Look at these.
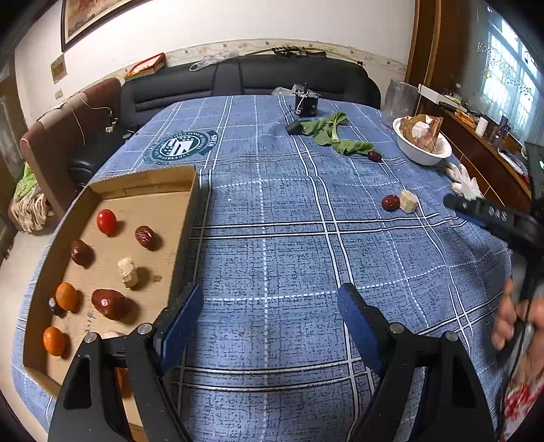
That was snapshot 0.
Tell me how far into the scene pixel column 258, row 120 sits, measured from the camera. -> 43.4 cm.
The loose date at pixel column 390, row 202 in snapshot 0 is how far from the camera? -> 25.0 cm.
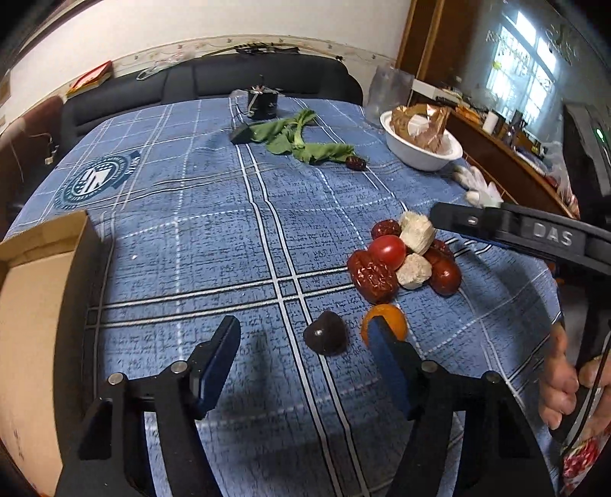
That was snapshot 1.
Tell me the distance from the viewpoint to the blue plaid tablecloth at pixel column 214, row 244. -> 17.7 cm.
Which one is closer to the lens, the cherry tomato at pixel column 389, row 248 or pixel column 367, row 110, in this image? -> The cherry tomato at pixel column 389, row 248.
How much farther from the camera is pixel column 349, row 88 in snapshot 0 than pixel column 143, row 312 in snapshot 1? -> 89.4 cm.
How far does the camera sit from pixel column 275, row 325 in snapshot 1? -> 14.5 cm.
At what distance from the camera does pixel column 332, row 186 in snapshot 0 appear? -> 27.4 cm.
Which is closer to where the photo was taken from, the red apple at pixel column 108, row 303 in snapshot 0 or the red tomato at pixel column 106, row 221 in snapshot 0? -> The red apple.
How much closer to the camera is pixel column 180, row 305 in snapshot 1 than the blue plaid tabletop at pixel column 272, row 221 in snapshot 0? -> 10.0 cm.
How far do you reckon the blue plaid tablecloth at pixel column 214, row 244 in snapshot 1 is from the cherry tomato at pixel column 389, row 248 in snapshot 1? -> 13.6 cm.
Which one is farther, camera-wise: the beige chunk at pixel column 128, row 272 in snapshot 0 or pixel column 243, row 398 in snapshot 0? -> The beige chunk at pixel column 128, row 272 in snapshot 0.
